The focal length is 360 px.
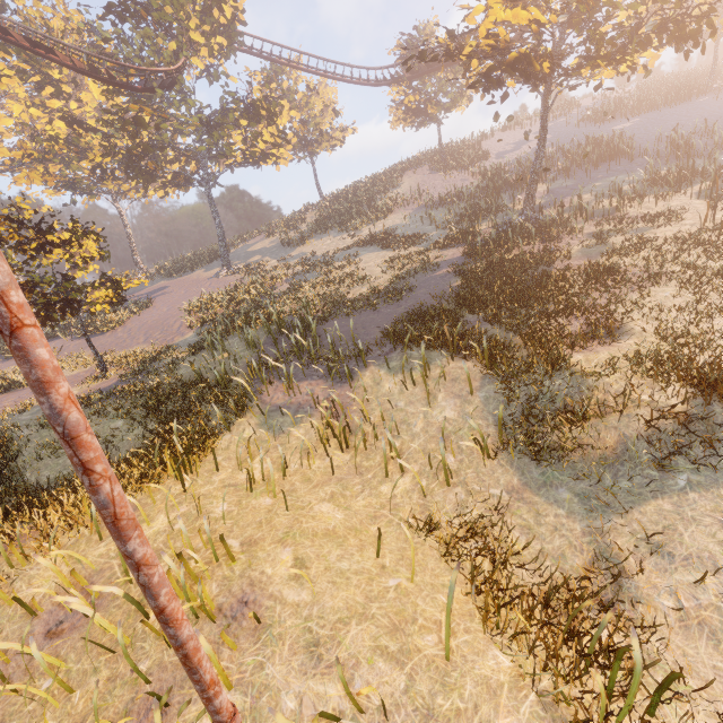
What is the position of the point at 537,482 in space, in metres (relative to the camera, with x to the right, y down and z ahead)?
(3.39, 2.35, 6.98)

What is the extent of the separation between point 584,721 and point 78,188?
46.0m

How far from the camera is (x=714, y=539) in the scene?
16.9ft

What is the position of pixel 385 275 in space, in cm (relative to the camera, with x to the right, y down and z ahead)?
(131, -465, 1947)

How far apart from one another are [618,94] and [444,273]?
160 feet

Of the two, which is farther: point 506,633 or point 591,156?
point 591,156

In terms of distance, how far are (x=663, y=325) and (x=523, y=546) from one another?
766cm

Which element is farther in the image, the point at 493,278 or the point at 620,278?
the point at 493,278

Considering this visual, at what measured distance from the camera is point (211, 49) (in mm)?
27391

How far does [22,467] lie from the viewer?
10.8 metres

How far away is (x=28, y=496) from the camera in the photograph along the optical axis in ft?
29.1

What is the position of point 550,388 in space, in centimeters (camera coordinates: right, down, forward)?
(436, 61, 834)

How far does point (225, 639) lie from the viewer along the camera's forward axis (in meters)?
4.50

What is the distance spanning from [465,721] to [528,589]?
7.49ft

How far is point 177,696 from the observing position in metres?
4.37

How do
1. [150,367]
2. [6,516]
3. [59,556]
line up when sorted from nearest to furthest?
1. [59,556]
2. [6,516]
3. [150,367]

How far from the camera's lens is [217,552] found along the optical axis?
626 cm

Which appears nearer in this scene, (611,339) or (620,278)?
(611,339)

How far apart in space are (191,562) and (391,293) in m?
12.7

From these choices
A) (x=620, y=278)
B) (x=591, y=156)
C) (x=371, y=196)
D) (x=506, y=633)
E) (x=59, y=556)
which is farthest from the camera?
(x=371, y=196)

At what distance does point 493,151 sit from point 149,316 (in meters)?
37.1

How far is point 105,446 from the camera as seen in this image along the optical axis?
1083cm

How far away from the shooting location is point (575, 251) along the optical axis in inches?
595
